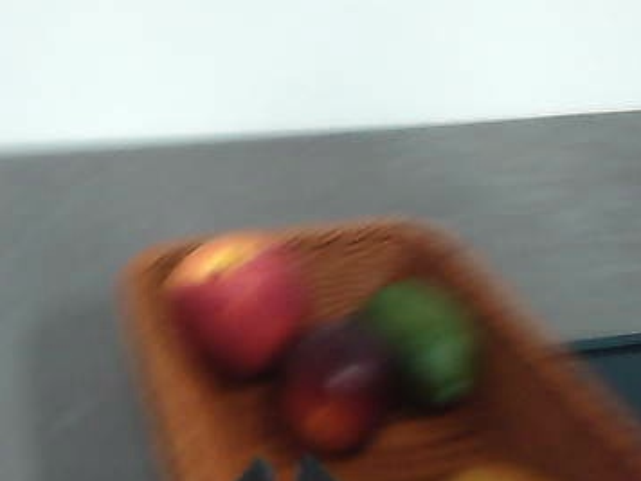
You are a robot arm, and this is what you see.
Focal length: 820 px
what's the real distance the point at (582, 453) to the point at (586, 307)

Around 21.3 cm

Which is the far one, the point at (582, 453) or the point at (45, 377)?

The point at (45, 377)

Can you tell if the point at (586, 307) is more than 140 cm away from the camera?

No

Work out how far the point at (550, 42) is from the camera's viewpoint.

Around 83.3 cm

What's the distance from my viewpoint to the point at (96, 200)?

Around 65.7 cm

